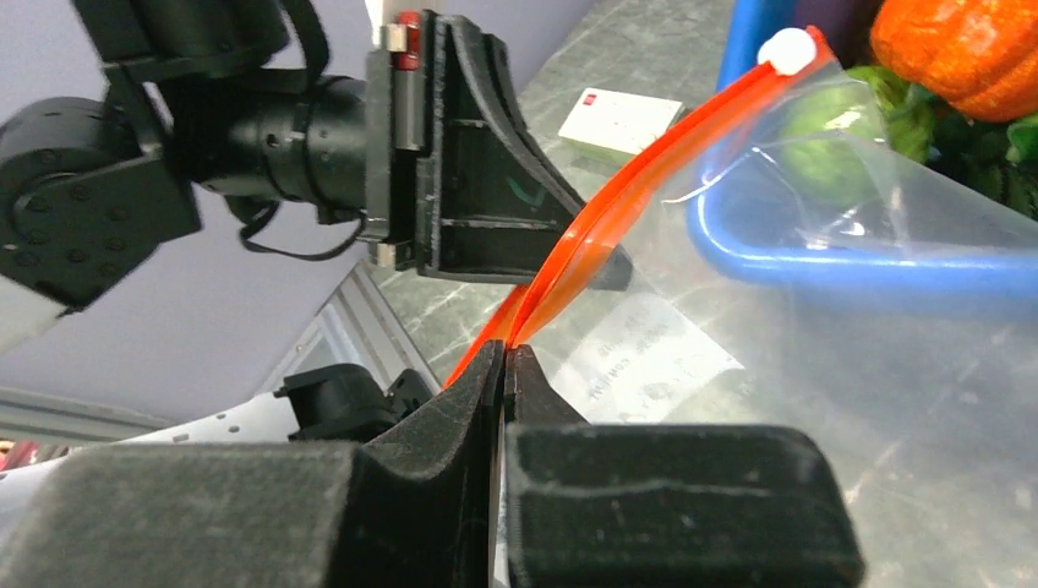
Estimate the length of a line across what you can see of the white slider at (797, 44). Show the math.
Actual span ≈ 1.7 cm
Endpoints: (772, 64), (811, 34)
Span in the image = √((811 − 772)² + (64 − 34)²) = 49 px
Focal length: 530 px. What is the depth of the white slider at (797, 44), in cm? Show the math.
Depth = focal length × actual span ÷ span in the image = 530 × 1.7 ÷ 49 = 18.4 cm
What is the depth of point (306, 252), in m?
0.62
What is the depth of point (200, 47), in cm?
20.0
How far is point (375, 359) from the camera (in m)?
0.58
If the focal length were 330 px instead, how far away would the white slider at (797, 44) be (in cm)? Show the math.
Depth = focal length × actual span ÷ span in the image = 330 × 1.7 ÷ 49 = 11.4 cm
